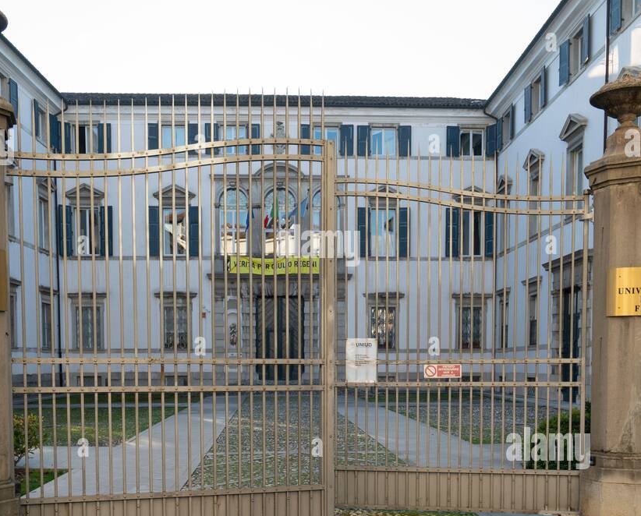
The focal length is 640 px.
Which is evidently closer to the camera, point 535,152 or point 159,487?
point 159,487

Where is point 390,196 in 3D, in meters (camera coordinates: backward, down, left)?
(-6.65, -0.63, -0.72)

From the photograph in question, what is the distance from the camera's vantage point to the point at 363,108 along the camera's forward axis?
3030 centimetres

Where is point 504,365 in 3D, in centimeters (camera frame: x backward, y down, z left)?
(-691, 116, -198)

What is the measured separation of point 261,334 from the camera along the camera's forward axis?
6042mm

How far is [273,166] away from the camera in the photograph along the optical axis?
5.78 metres

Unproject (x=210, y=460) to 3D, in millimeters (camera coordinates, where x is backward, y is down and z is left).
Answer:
(-10501, 3337, 1818)

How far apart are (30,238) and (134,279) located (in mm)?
19967

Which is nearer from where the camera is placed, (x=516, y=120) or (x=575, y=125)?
(x=575, y=125)

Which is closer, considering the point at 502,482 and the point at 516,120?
the point at 502,482

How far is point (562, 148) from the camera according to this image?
2237 centimetres

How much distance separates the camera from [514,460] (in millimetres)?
6699

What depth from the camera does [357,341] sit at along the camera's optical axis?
6739 mm

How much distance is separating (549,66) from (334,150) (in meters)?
20.8

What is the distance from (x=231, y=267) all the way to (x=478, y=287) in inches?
657

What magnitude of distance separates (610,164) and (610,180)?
0.16 meters

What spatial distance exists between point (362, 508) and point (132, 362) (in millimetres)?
2963

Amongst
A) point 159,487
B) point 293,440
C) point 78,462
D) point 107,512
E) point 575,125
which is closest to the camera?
point 107,512

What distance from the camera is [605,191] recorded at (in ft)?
22.0

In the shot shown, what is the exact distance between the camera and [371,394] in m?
20.5

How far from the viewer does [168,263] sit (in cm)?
2471

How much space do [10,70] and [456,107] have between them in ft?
62.5

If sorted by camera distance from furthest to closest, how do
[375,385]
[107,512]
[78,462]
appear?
[78,462], [375,385], [107,512]
